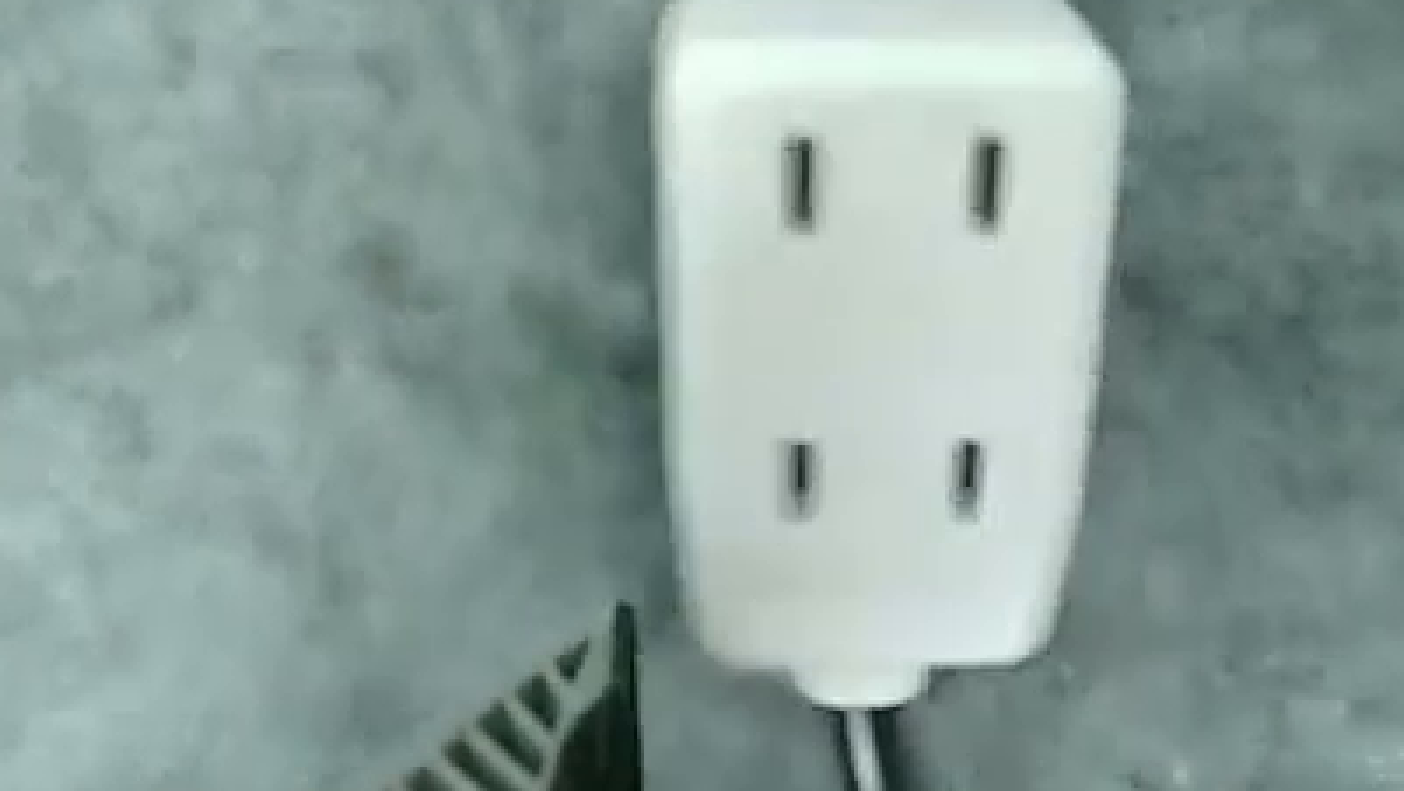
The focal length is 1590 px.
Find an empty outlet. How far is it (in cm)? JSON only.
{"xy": [884, 323], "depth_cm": 10.3}
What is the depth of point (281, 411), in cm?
12.5
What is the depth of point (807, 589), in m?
0.113
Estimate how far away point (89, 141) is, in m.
0.114
